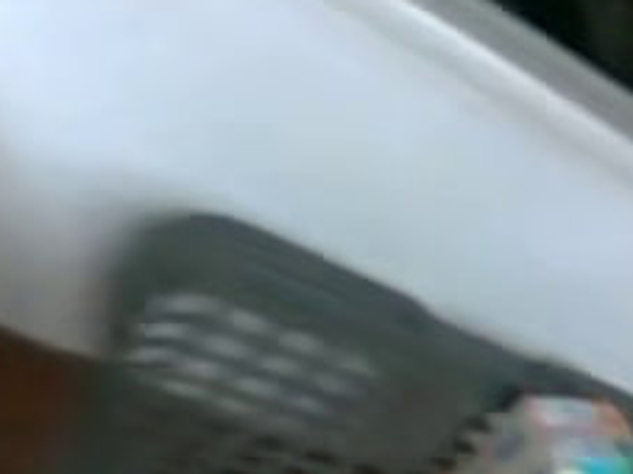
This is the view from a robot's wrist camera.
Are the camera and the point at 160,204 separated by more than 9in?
yes
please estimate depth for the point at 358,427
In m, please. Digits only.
0.538
